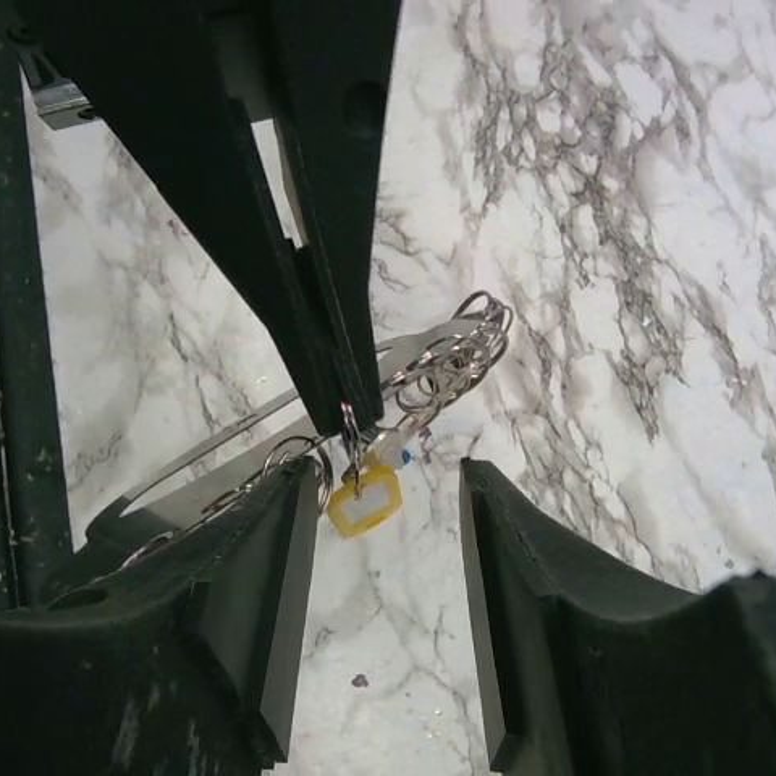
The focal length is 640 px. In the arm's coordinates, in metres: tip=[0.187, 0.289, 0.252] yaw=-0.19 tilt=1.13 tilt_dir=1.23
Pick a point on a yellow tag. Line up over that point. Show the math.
Yellow tag: at (353, 516)
Going straight down, the gripper lands at: (364, 484)
Gap right in the picture ≈ -0.001 m
Gap up in the picture ≈ -0.007 m
Picture right, in the arm's axes = (cos(yaw), sin(yaw)) = (cos(-0.19), sin(-0.19)) = (0.982, -0.189)
Picture up, in the arm's axes = (-sin(yaw), cos(yaw)) = (0.189, 0.982)
Move = gap right * picture right + gap up * picture up = -0.001 * (0.982, -0.189) + (-0.007) * (0.189, 0.982) = (-0.002, -0.007) m
Goal = tip + move = (0.187, 0.289) + (-0.002, -0.007) = (0.185, 0.282) m
Length of the move = sqrt((-0.002)^2 + (-0.007)^2) = 0.007 m
Lined up before moving (within 0.02 m)? 0.007 < 0.02, so yes
